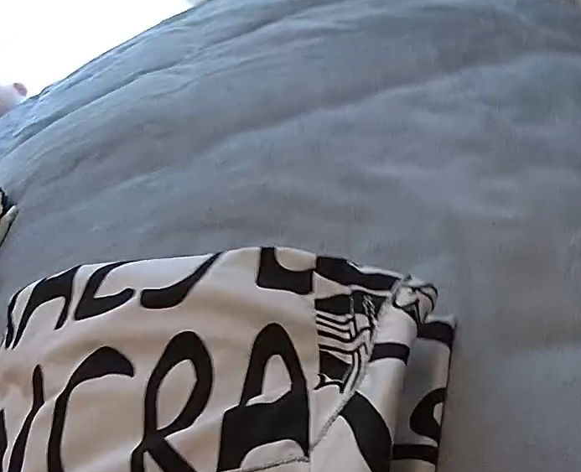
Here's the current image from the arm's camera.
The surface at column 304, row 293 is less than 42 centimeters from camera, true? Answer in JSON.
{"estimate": true}

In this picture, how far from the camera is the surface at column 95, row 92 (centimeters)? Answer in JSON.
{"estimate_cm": 88.7}

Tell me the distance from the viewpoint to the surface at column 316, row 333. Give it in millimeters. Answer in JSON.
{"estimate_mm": 261}

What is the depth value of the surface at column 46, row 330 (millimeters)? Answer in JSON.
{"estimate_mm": 308}

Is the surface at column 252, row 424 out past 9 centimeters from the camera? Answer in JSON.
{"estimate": true}

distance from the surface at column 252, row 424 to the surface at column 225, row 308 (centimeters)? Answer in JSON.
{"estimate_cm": 7.3}

